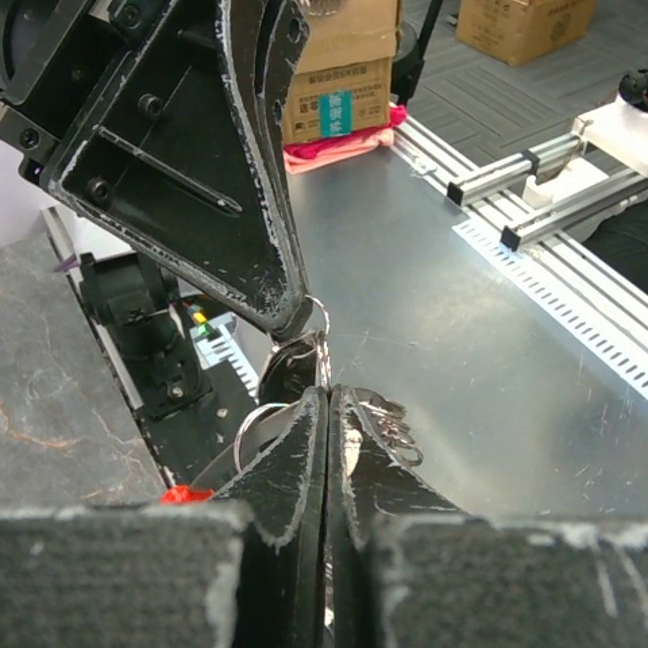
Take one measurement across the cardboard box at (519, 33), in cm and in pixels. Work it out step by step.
Real size ≈ 67.6 cm
Opposite edges: (456, 33), (585, 33)
Size in pixels = 585 − 456 = 129 px
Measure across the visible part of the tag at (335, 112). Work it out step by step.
Real size ≈ 6.3 cm
Opposite edges: (335, 92), (335, 137)
Size in pixels = 137 − 92 = 45 px
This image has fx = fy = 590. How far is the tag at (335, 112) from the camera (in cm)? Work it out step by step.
Distance from the camera = focal length × real size / size in pixels = 590 × 6.3 / 45 = 82.6 cm
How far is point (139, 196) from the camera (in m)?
0.177
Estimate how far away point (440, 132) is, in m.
2.429
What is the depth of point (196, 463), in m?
0.565
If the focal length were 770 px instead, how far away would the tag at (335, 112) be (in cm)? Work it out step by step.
Distance from the camera = focal length × real size / size in pixels = 770 × 6.3 / 45 = 107.8 cm
